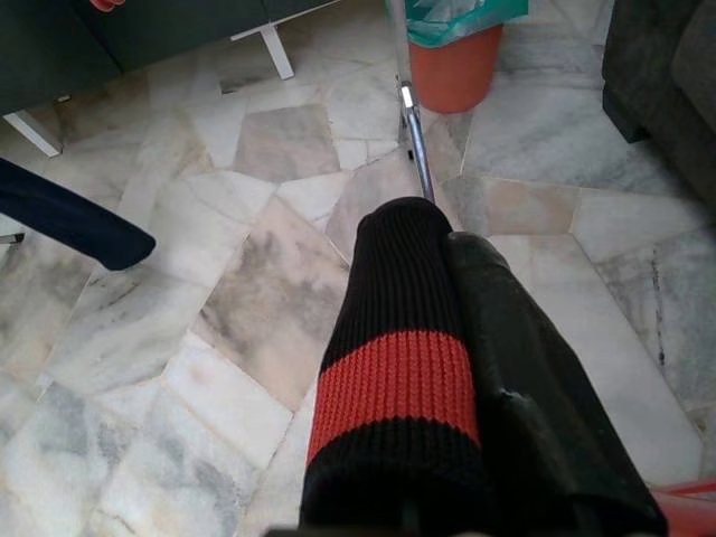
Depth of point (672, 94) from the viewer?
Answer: Roughly 771 mm.
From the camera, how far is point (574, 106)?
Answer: Roughly 1030 mm.
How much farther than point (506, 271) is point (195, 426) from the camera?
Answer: Roughly 793 mm.
